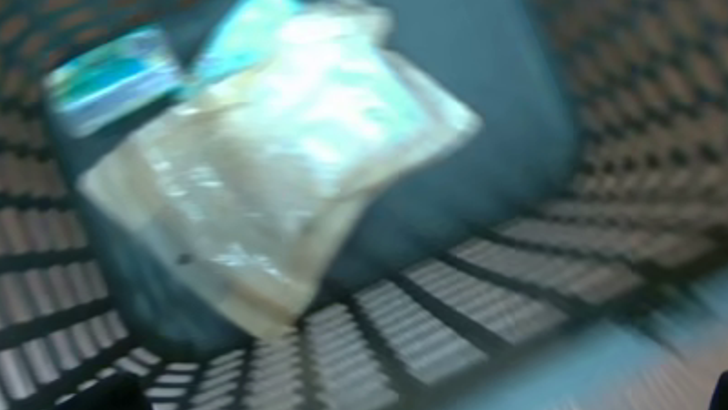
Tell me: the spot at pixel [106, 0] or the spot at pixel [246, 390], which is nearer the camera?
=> the spot at pixel [246, 390]
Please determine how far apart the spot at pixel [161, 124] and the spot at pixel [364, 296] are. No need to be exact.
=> ~17 centimeters
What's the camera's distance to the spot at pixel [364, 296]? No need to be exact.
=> ~41 centimeters
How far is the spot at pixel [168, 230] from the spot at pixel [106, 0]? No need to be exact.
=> ~14 centimeters
